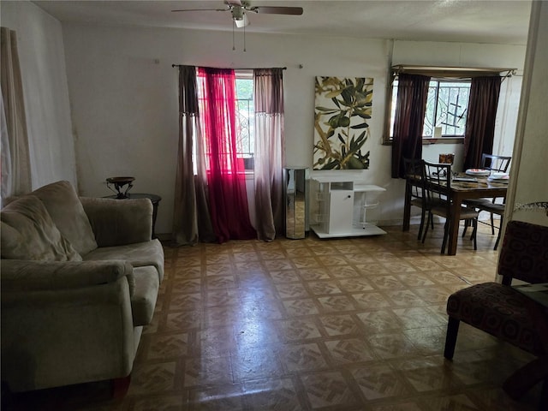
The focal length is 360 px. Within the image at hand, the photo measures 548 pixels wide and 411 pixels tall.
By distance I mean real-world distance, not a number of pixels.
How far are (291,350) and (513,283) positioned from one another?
1.72m

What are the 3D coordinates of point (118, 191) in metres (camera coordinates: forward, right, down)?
(3.66, -1.59, -0.14)

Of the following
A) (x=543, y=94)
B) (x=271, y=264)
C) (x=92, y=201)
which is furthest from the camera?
(x=271, y=264)

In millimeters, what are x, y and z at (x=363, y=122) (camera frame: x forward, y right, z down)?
(4555, 1139, -1052)

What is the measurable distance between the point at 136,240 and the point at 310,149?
2.49m

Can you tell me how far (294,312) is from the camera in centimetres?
261

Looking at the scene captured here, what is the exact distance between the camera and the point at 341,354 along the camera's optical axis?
212cm

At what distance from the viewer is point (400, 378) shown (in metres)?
1.92

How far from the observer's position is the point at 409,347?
2209 millimetres

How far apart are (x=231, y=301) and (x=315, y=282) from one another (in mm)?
768

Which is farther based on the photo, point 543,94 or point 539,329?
point 543,94

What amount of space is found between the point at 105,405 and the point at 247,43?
3729 mm

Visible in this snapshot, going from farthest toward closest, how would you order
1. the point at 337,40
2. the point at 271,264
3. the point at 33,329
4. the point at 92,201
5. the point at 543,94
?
1. the point at 337,40
2. the point at 271,264
3. the point at 92,201
4. the point at 543,94
5. the point at 33,329

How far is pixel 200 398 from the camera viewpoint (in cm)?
178

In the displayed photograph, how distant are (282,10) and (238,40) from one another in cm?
134

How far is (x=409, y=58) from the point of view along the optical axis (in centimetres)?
448

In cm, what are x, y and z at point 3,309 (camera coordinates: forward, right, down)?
(157, -118, 46)

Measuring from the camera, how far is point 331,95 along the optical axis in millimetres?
4398

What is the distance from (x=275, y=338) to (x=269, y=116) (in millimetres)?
2676

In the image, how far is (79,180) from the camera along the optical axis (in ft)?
13.2

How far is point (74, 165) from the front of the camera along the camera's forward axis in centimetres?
396

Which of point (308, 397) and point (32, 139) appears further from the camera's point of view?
point (32, 139)
